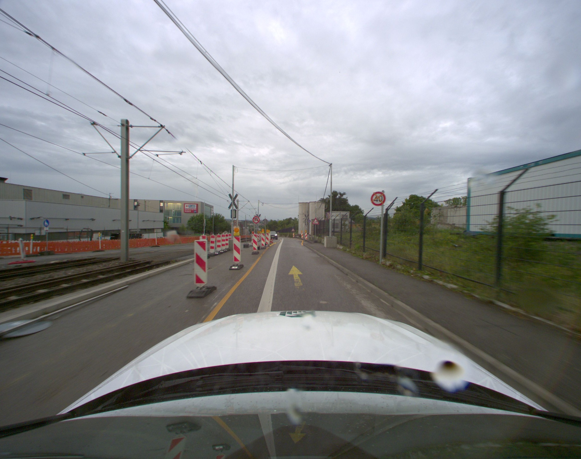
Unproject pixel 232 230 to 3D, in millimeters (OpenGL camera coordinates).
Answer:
(-4990, -138, -17501)

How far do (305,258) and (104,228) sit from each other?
49607mm

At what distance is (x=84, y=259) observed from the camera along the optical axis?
12059 millimetres

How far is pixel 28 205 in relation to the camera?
29933mm

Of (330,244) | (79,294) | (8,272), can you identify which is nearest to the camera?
(79,294)

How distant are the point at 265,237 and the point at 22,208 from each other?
3679 centimetres

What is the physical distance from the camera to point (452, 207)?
89.5ft

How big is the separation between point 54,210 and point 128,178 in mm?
35334

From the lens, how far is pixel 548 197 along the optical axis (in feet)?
25.3

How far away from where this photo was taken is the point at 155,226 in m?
60.9

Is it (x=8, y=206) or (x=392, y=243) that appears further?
(x=8, y=206)

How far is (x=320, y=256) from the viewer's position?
40.0 ft

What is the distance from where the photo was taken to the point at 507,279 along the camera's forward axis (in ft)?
13.5

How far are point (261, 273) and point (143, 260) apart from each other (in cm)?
762

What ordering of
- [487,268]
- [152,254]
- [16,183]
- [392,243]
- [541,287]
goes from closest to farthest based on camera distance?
1. [541,287]
2. [487,268]
3. [392,243]
4. [152,254]
5. [16,183]

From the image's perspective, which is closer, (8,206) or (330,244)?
(330,244)

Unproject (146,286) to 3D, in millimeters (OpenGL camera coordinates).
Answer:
(-3990, -1544, -5858)

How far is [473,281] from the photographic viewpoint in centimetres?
471

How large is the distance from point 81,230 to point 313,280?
162 ft

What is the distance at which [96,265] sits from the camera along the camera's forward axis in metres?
10.2

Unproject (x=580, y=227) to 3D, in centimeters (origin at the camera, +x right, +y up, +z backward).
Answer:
(899, 3, -684)

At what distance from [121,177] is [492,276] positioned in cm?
1565
